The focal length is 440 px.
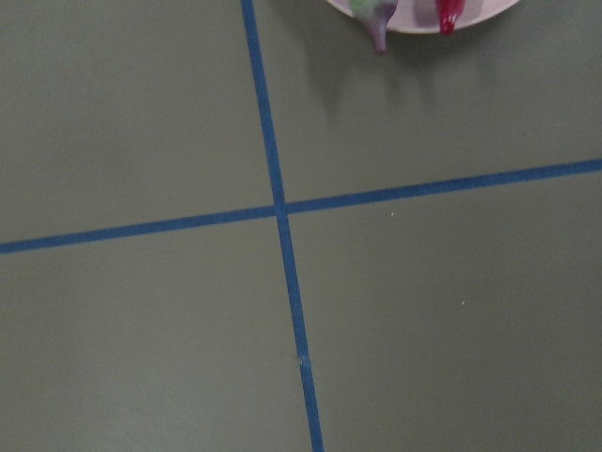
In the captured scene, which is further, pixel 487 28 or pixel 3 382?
pixel 3 382

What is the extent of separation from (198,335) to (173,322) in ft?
0.083

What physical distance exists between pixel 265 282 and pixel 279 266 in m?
0.018

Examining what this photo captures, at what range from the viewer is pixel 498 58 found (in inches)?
13.73

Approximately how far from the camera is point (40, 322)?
0.397 metres

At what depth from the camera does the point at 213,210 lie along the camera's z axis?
1.236 ft

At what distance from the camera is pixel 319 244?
371 mm

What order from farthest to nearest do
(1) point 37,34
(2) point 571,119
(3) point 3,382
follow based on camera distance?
1. (3) point 3,382
2. (1) point 37,34
3. (2) point 571,119

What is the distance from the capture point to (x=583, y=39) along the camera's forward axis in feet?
1.123

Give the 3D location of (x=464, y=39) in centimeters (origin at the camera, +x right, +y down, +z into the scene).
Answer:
(13.0, -15.2, 35.0)

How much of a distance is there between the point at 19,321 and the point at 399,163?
368 millimetres

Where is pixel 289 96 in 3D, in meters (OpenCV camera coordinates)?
(-0.010, -0.110, 0.365)

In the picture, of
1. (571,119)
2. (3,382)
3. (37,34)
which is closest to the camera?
(571,119)

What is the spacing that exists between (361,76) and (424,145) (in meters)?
0.076

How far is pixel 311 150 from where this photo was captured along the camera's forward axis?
36.6 cm

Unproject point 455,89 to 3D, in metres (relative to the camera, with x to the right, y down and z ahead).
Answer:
(0.124, -0.112, 0.353)

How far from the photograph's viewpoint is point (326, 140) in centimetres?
36.4

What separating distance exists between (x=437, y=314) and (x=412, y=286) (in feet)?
0.102

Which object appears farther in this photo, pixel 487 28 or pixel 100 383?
pixel 100 383

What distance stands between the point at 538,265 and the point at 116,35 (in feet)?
1.322

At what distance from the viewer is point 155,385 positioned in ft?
1.287

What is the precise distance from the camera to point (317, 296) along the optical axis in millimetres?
375

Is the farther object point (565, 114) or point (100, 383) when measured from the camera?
point (100, 383)
